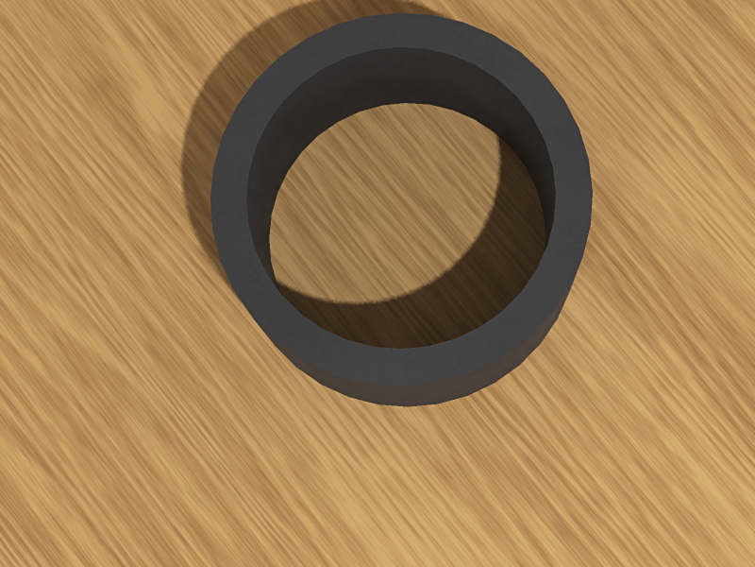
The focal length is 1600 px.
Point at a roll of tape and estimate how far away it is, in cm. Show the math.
Pixel: (365, 81)
Edge pixels: (270, 339), (539, 70)
Apparent span = √((539 − 270)² + (339 − 70)²) = 380 px
True span ≈ 9.4 cm
Depth = focal length × true span / apparent span = 1600 × 9.4 / 380 = 39.6 cm
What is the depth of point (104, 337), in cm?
44.0
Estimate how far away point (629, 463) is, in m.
0.426
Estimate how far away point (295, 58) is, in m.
0.401
